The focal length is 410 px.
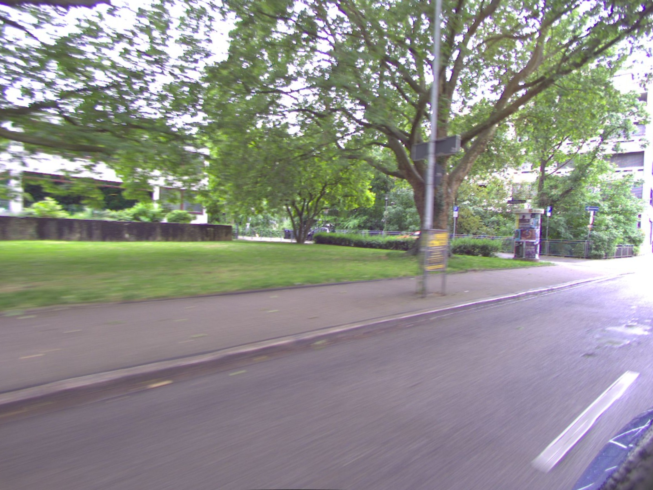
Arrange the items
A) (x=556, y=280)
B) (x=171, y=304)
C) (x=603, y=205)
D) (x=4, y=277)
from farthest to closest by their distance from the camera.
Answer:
(x=603, y=205), (x=556, y=280), (x=4, y=277), (x=171, y=304)

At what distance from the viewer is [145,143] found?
10.0 meters

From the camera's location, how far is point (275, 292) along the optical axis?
8.76 metres

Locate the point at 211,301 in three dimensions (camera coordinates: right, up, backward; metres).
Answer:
(-2.13, -1.01, -7.33)

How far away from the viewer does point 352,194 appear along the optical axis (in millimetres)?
33560

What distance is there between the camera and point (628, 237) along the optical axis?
35.7 m

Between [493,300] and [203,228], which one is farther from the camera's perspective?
[203,228]

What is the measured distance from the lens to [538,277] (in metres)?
15.0

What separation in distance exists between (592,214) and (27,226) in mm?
41357

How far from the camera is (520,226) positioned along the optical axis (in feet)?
74.3

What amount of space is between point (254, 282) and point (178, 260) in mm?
5652

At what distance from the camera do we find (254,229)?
5415 centimetres

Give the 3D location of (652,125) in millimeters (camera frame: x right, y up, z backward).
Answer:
(33912, 12055, -44893)

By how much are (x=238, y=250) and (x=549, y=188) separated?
2527cm

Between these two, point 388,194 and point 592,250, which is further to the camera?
point 388,194

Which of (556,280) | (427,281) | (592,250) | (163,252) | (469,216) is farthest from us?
(469,216)

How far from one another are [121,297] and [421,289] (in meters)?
6.75

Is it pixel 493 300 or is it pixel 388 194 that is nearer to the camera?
pixel 493 300

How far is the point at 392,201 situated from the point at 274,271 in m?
35.1

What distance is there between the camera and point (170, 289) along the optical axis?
25.2ft

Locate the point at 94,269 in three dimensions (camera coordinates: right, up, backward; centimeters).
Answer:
(-602, -61, -1010)

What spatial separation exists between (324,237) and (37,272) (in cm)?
2645

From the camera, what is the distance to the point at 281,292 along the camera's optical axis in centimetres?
888
